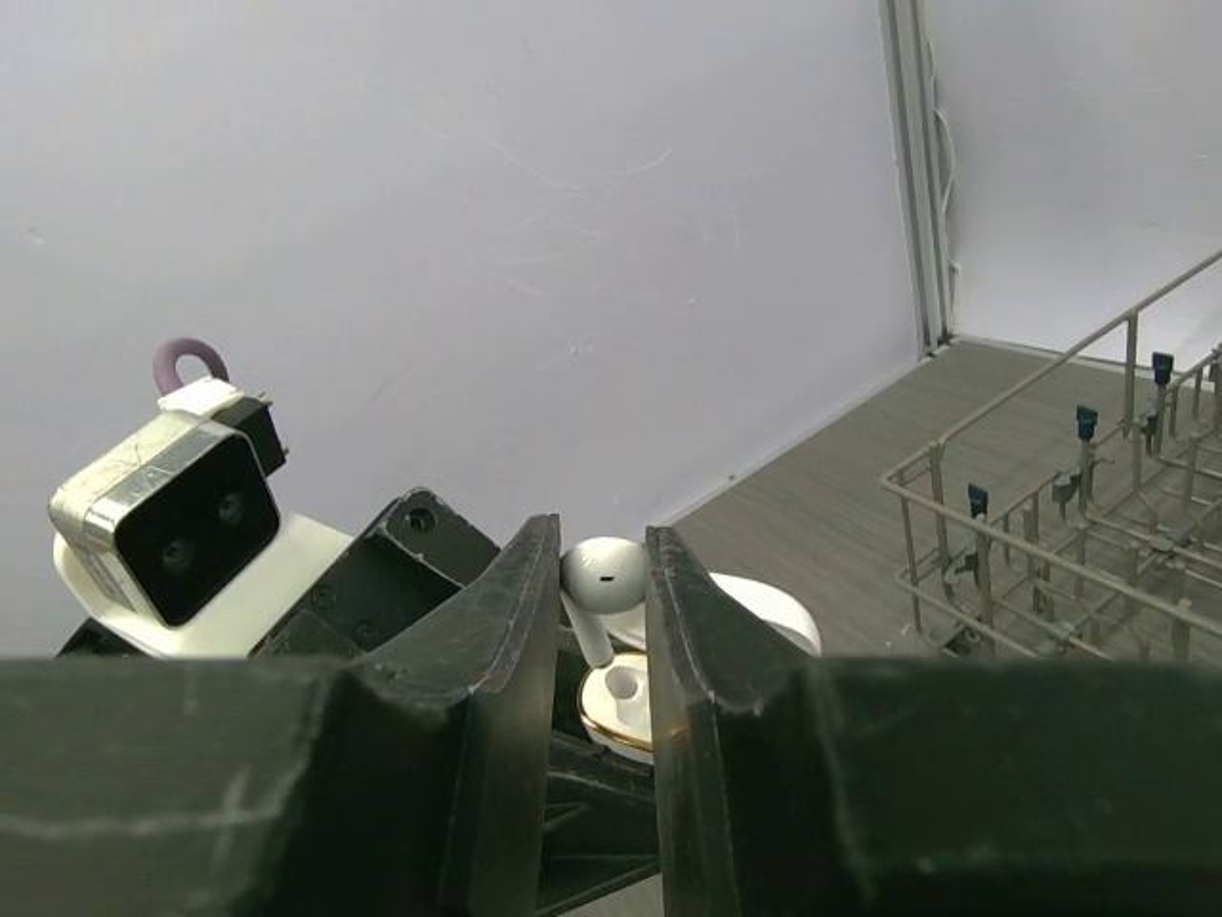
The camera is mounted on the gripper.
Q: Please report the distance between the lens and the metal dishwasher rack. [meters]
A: 0.504 m
